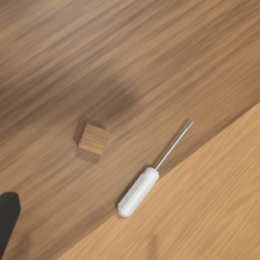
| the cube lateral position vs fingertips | 0.028 m to the left |
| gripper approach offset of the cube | 0.103 m |
